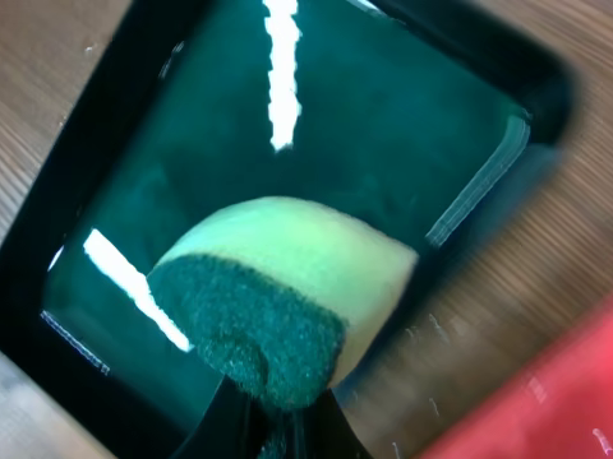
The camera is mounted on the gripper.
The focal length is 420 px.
### how far away is the narrow black tray at x=19, y=281 from the camera in this shot
Answer in millimeters. Leave out the unit.
247

### Pixel x=462, y=151 from the narrow black tray at x=19, y=281, distance? Answer in millimeters. Leave out the unit.
268

### From the camera's point of view, is pixel x=462, y=151 or pixel x=127, y=298 farther away?
pixel x=127, y=298

### Measure how far pixel x=171, y=423 and pixel x=127, y=298 are from each other. Answer in millimeters. Leave out the unit.
81

### Can you tell how far pixel x=475, y=55 is from the camera? Answer in millimeters. Leave out the unit.
197

